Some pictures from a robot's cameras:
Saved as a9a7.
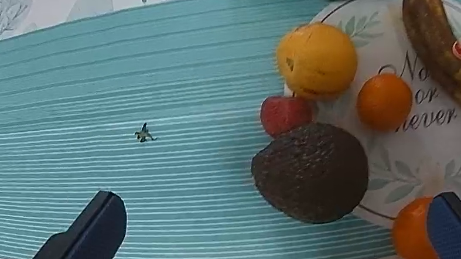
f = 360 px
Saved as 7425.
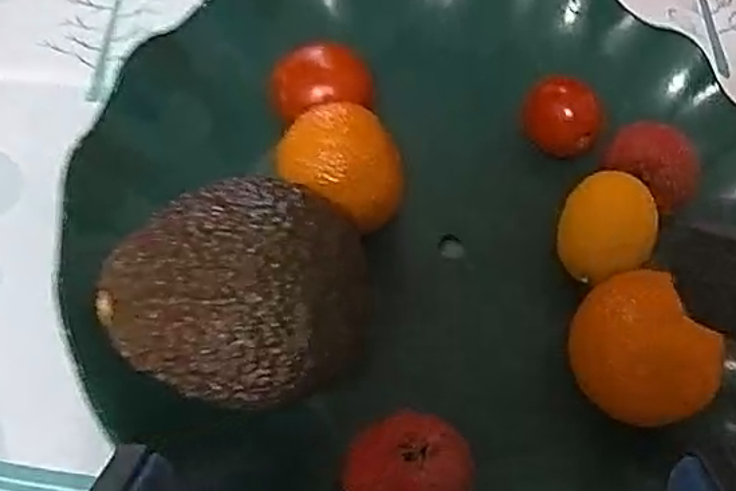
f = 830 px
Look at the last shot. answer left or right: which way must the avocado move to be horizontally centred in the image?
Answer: Right
